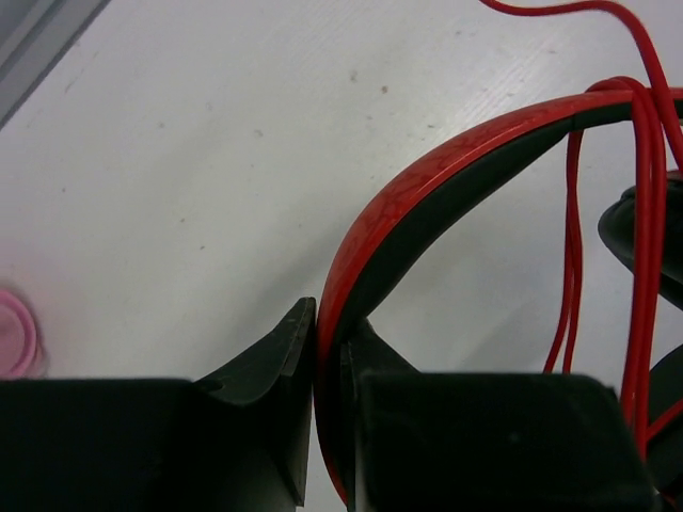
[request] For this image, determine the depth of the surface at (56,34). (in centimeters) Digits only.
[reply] 35.4
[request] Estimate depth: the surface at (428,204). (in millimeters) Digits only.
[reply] 101
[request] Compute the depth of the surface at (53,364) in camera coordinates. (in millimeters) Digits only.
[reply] 379
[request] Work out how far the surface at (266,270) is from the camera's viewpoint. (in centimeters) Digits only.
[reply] 35.3
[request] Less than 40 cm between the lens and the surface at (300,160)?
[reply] yep
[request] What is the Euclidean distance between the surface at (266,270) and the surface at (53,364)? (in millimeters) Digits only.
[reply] 222
